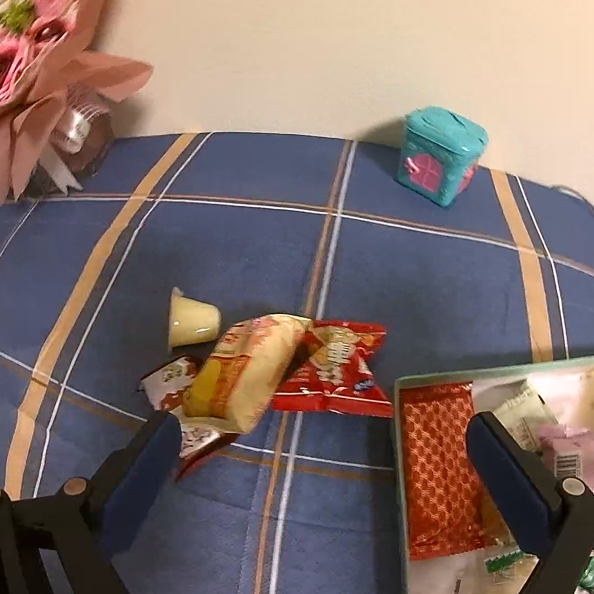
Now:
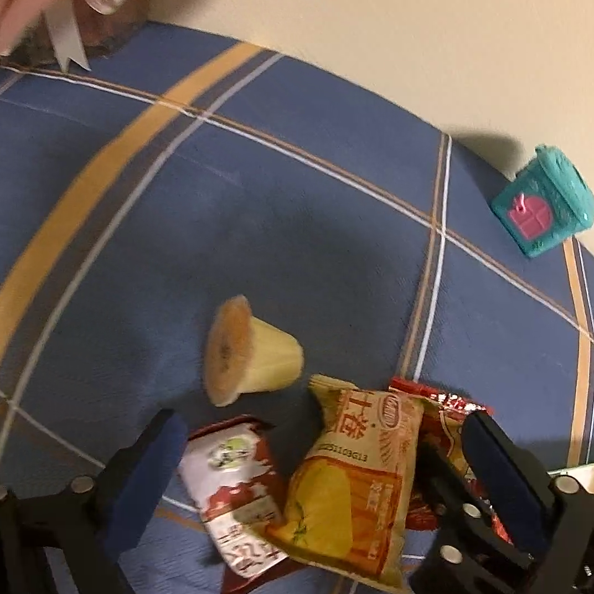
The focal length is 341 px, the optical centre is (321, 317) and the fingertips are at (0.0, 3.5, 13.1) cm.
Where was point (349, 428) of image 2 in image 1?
[228, 339]
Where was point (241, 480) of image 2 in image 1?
[178, 389]
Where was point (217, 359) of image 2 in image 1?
[168, 328]
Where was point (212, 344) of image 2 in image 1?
[168, 321]
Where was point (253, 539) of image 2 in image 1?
[187, 428]
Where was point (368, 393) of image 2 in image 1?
[245, 320]
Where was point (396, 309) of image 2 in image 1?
[294, 275]
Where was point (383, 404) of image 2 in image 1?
[251, 322]
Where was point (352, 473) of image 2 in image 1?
[223, 361]
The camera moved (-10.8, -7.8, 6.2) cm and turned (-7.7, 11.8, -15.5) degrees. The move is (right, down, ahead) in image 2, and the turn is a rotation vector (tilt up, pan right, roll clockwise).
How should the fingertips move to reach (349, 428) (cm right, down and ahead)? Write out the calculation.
Match in image 1: (228, 339)
Lens distortion: small
With the camera's turn undone = (228, 339) rotated by (7.7, -11.8, 15.5) degrees = (150, 255)
Parallax in x = 150 - 349 = -199 px
Pixels from centre = 150 - 321 = -171 px
Depth = (focal length · move right - pixels from centre · move ahead) / parallax = (341 · (-10.8) - (-171) · 6.2) / (-199) = (-3682.8 - (-1060.2)) / (-199) = -2622.6 / (-199) = 13.2 cm
Right of the camera ≈ 1.1 cm
Down from the camera ≈ 4.5 cm
Offset = (right, down, depth) - fingertips = (1.1, 4.5, 13.2) - (0.0, 3.5, 13.1) = (1.1, 1.0, 0.1) cm
Would the fingertips close on that exact spot? maybe
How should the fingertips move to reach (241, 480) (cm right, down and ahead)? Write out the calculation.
Match in image 1: (178, 389)
Lens distortion: large, but it mostly cancels out here
With the camera's turn undone = (178, 389) rotated by (7.7, -11.8, 15.5) degrees = (79, 293)
Parallax in y = 293 - 480 = -187 px
Pixels from centre = 293 - 317 = -24 px
Depth = (focal length · move down - pixels from centre · move ahead) / parallax = (341 · (-7.8) - (-24) · 6.2) / (-187) = (-2659.8 - (-148.8)) / (-187) = -2511 / (-187) = 13.4 cm
Right of the camera ≈ -3.5 cm
Down from the camera ≈ 7.2 cm
Offset = (right, down, depth) - fingertips = (-3.5, 7.2, 13.4) - (0.0, 3.5, 13.1) = (-3.5, 3.7, 0.3) cm
Would the fingertips close on that exact spot? no
